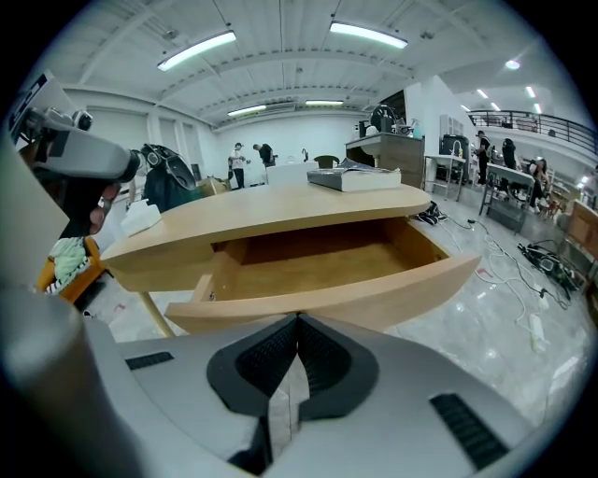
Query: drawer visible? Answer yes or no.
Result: Yes
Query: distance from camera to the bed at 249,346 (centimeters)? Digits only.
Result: Bed not found
